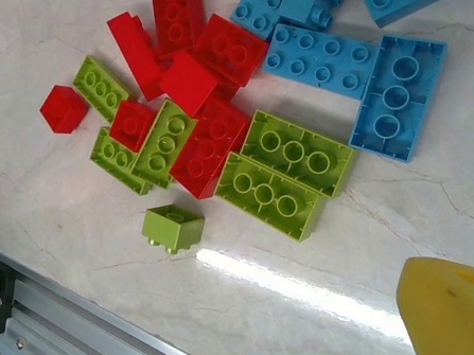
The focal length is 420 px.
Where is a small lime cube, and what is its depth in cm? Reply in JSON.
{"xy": [174, 227], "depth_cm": 28.4}
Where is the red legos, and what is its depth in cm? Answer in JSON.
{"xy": [177, 6], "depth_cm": 30.5}
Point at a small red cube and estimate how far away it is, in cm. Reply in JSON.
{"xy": [64, 108], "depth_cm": 36.7}
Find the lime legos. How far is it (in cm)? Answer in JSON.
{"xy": [299, 153], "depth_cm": 25.8}
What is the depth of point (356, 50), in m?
0.23
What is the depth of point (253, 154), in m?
0.27
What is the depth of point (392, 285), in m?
0.24
